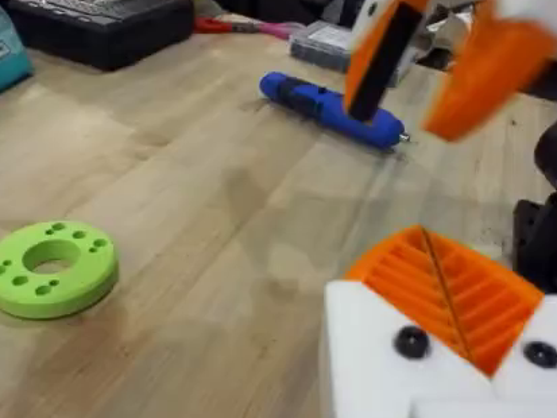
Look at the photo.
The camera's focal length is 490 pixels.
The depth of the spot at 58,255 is 15.3 inches.
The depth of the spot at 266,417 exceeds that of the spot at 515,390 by 7.2 inches.
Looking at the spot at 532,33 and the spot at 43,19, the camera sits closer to the spot at 532,33.
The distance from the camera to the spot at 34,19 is 27.1 inches.
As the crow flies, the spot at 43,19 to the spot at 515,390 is 29.0 inches.
